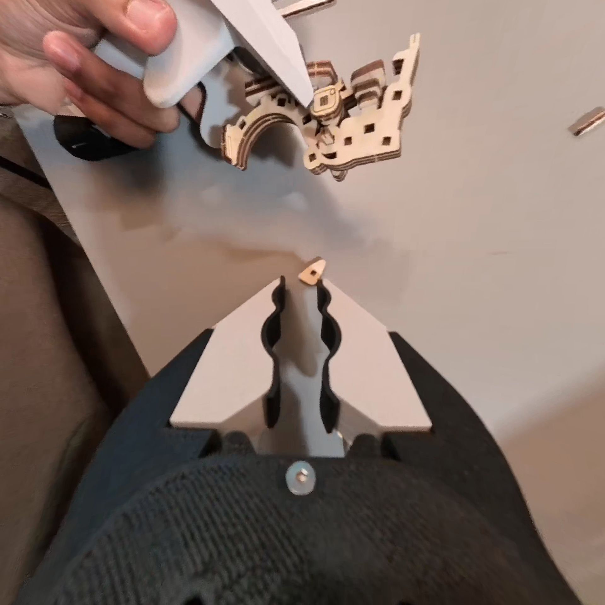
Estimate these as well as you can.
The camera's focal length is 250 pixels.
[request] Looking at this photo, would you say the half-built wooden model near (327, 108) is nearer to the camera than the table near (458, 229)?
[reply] Yes
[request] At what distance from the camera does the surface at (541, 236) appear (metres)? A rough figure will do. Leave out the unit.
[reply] 0.14
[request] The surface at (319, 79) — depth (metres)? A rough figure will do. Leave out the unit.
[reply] 0.10
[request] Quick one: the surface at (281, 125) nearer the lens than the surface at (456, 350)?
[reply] No
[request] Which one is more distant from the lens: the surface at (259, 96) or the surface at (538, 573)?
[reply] surface at (259, 96)
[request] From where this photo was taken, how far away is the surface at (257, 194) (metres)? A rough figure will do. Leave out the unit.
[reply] 0.17
